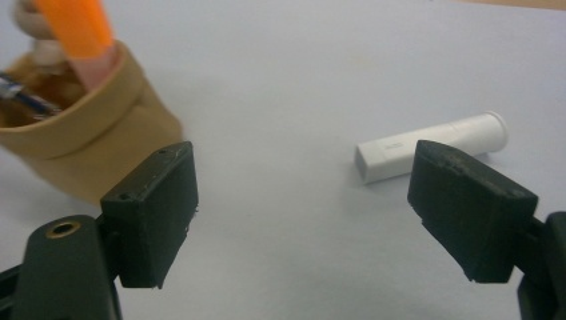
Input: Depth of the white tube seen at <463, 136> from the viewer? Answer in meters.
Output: 0.171 m
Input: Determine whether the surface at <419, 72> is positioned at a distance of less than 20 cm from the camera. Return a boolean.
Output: false
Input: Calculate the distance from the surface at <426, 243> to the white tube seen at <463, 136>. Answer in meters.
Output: 0.068 m
